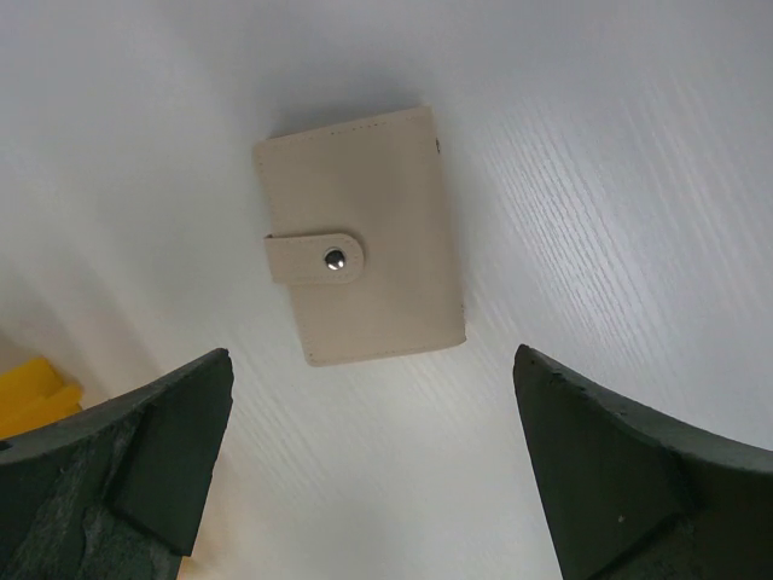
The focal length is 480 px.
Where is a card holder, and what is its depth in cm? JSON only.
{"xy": [360, 250], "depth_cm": 20.9}
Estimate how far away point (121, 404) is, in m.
0.10
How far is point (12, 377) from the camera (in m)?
0.23
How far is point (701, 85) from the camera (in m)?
0.19
